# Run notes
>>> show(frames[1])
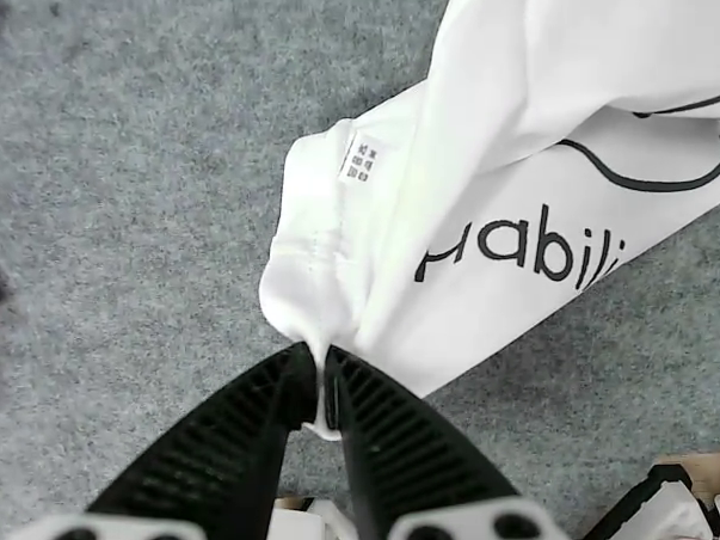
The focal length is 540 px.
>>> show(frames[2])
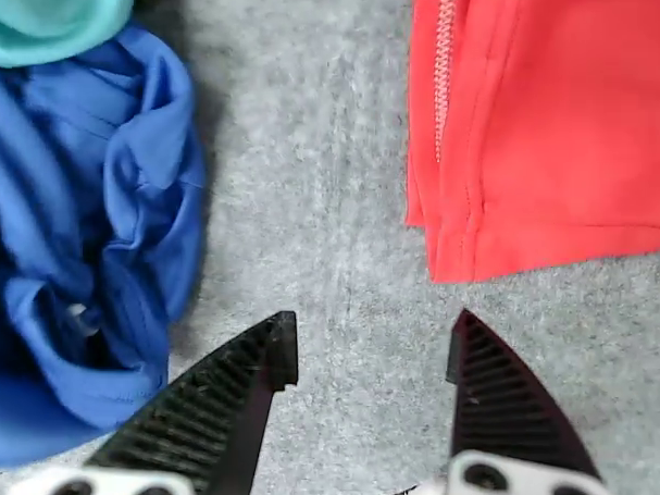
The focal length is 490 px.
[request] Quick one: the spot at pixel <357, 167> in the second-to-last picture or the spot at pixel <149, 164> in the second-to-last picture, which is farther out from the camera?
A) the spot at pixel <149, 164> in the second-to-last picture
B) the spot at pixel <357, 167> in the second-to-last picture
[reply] A) the spot at pixel <149, 164> in the second-to-last picture
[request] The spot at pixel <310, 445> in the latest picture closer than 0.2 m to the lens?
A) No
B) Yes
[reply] A) No
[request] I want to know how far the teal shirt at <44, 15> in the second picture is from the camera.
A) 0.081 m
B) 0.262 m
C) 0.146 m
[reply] C) 0.146 m
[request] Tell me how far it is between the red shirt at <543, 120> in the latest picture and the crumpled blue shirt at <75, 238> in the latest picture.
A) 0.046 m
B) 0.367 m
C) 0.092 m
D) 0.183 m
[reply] D) 0.183 m
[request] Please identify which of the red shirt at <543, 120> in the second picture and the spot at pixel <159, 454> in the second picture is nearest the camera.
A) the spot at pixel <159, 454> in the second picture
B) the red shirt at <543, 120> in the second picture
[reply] A) the spot at pixel <159, 454> in the second picture
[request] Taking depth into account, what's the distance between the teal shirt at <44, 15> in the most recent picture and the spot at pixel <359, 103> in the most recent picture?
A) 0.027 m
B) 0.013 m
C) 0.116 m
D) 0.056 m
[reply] C) 0.116 m
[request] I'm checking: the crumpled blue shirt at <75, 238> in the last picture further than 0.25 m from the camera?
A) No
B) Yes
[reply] A) No
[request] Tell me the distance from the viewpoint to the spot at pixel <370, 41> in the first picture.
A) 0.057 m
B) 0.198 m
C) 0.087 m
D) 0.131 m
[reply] B) 0.198 m
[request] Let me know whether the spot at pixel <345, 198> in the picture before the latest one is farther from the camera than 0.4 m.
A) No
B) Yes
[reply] A) No
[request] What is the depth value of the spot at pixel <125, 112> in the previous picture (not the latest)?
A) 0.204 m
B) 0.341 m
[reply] A) 0.204 m
